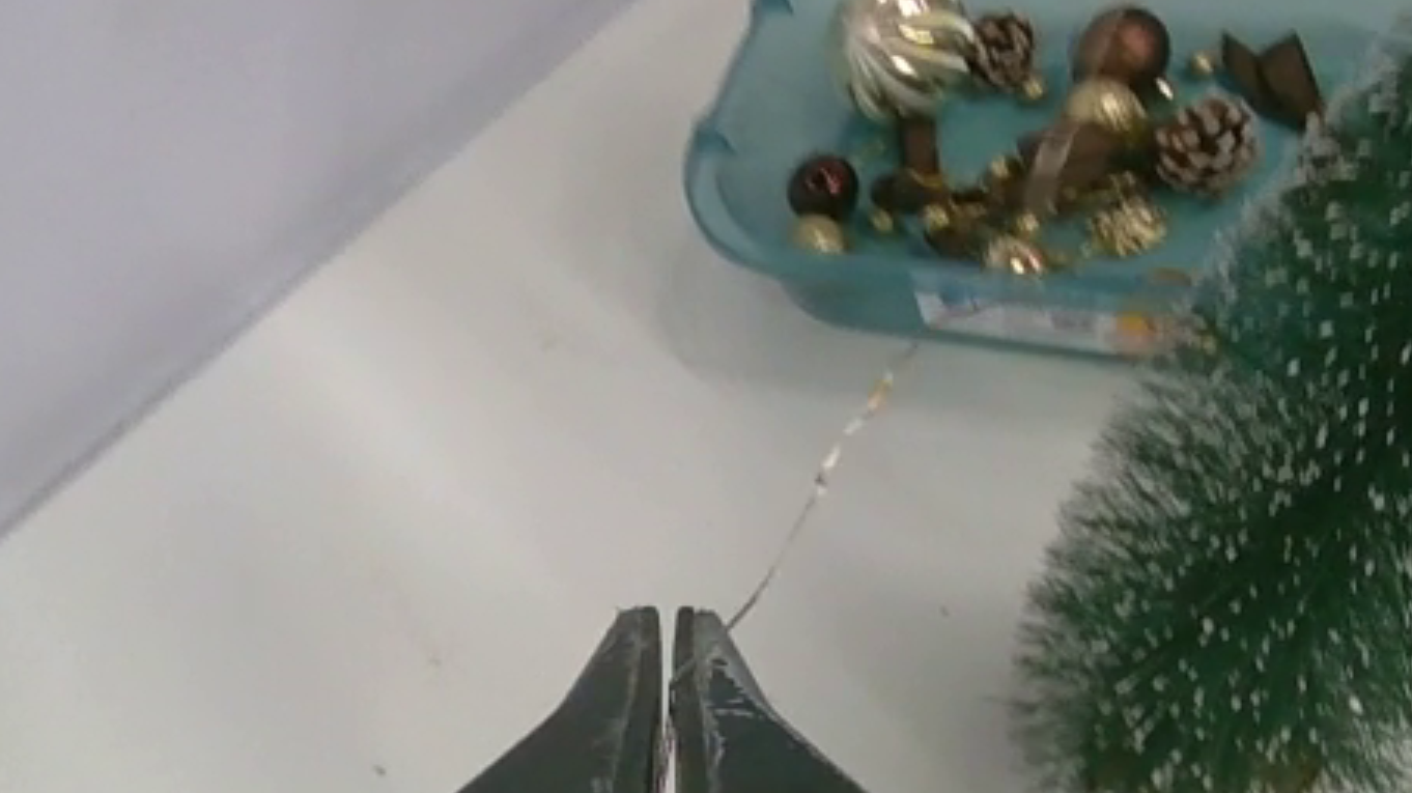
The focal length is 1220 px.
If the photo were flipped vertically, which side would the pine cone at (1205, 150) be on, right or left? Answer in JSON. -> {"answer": "right"}
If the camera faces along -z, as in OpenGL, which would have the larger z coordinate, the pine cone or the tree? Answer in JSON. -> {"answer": "the tree"}
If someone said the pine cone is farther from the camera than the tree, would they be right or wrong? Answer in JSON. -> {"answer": "right"}
